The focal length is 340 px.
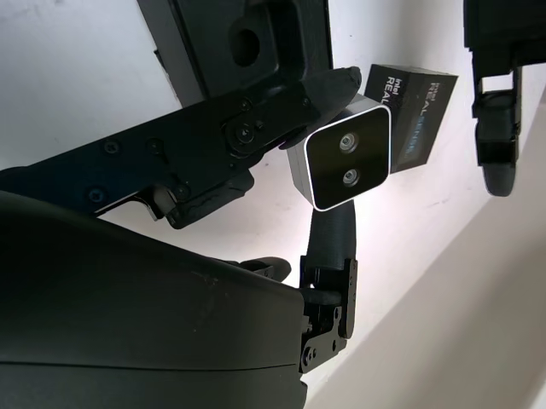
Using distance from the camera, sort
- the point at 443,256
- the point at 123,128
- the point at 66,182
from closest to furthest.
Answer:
the point at 66,182
the point at 123,128
the point at 443,256

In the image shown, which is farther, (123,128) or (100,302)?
(123,128)

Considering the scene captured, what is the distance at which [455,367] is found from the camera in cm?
57.3

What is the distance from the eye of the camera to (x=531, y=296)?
589 mm

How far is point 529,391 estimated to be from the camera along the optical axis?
1.703 ft

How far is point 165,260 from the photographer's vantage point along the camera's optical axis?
0.202ft

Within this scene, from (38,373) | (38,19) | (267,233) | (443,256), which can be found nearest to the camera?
(38,373)

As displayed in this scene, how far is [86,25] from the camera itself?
147 mm

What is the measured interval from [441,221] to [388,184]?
254 millimetres

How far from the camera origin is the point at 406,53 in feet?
1.004

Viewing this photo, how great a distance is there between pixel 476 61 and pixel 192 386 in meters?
0.236

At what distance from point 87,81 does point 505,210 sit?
768 millimetres

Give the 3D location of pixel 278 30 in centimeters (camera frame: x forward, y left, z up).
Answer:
(17.9, 0.1, 9.4)

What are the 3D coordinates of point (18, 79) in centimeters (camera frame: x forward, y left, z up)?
(14.1, 11.1, 5.3)

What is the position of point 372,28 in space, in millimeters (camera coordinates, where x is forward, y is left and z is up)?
(263, -73, 140)

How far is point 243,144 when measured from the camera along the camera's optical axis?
8.8cm

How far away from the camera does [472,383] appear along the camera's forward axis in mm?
552

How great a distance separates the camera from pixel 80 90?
15.7cm

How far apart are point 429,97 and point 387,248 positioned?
256mm

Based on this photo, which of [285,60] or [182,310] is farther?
[285,60]

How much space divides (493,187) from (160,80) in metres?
0.255

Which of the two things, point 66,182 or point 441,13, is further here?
point 441,13

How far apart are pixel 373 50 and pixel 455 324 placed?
0.537m
